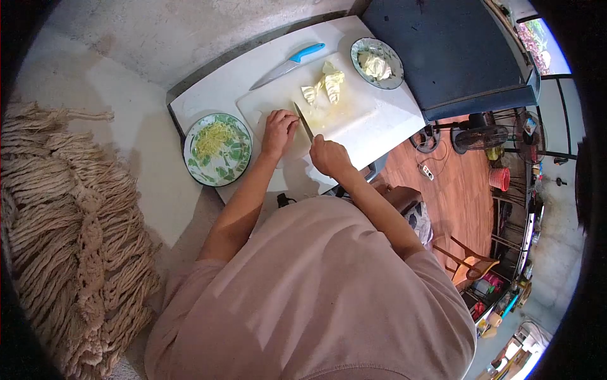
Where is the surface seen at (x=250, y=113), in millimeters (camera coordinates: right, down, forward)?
(-133, -222, 550)

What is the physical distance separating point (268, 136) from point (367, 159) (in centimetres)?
33.6

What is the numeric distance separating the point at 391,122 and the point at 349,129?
17.3cm

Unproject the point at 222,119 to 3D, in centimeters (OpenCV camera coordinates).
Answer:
(-20.8, -19.6, 51.9)

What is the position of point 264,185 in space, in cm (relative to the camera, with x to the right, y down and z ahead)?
(-7.2, -0.1, 48.1)

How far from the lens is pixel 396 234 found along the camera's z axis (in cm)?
37.2

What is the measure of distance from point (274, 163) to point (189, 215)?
25.6 centimetres

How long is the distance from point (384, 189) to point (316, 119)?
1167 mm

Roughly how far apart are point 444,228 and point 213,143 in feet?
7.61

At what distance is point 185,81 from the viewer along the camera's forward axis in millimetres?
589

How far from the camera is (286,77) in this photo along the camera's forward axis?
0.54m

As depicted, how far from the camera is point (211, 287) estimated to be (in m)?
0.20

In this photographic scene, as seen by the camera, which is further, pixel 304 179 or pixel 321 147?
pixel 304 179

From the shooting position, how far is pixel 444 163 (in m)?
1.52

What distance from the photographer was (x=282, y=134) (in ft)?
1.64

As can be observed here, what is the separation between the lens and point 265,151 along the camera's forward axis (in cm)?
50.7

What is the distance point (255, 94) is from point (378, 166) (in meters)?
0.48

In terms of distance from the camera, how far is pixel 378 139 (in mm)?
605

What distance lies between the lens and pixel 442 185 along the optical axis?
153.7 centimetres
